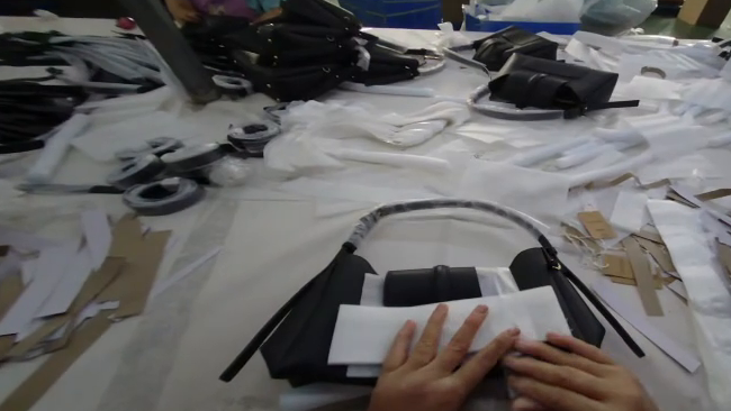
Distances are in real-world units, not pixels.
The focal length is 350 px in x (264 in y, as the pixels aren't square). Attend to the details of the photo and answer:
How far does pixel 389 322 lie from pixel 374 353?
3.9cm

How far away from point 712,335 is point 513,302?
0.242 metres

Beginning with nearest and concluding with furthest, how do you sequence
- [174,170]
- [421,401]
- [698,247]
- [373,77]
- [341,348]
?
1. [421,401]
2. [341,348]
3. [698,247]
4. [174,170]
5. [373,77]

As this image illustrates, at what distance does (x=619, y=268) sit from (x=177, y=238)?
0.639 m

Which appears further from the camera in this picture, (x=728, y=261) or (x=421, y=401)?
(x=728, y=261)

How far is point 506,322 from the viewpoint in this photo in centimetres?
31.9

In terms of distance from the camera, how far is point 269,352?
35.5 centimetres

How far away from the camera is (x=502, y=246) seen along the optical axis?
479 millimetres

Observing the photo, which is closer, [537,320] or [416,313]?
[537,320]

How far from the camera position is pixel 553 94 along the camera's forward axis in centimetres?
68.3

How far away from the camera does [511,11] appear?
147.8 cm

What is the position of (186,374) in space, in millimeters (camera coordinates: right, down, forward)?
(-170, 231, 446)

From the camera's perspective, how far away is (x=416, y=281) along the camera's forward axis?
1.341 ft

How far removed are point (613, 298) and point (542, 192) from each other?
0.239 metres

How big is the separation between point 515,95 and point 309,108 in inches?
17.88

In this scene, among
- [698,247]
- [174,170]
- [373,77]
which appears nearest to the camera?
[698,247]

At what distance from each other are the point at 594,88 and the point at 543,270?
2.011 feet

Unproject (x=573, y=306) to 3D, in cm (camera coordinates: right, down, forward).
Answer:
(21.4, 14.5, 32.3)

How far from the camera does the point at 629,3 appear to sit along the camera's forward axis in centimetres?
158.0

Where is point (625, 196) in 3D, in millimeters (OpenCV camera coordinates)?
(429, -19, 487)

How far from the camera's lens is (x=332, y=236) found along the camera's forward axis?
56.3 cm

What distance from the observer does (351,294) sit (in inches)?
15.63

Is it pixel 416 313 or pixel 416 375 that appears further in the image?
pixel 416 313
